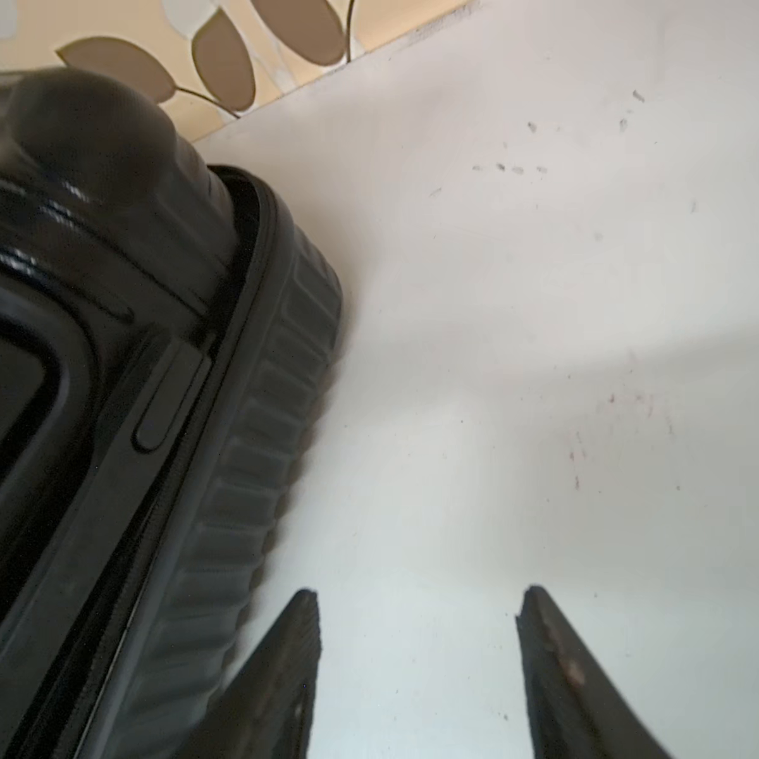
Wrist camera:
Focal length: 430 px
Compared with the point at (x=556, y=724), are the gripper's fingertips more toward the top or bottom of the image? Top
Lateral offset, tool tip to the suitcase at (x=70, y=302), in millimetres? Left by 132 mm
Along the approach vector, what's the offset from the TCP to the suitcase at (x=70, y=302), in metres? Around 0.096 m
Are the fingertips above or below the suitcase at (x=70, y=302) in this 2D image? Below
